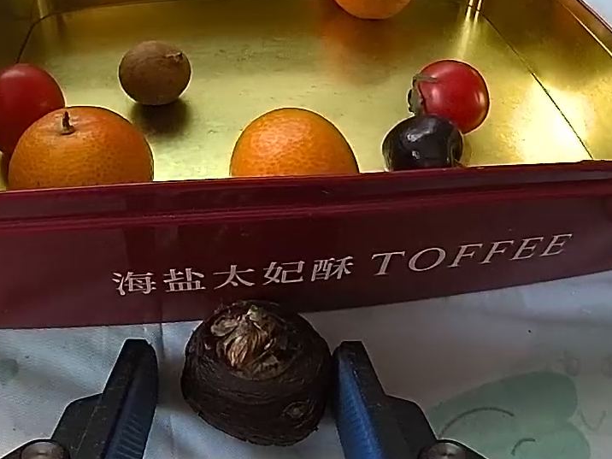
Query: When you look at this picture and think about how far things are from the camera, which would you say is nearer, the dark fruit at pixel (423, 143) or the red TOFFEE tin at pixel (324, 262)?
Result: red TOFFEE tin
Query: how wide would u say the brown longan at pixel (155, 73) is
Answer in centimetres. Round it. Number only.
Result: 3
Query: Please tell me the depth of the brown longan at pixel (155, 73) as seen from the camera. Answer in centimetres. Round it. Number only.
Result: 18
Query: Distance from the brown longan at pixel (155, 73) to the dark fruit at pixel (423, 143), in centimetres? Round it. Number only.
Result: 9
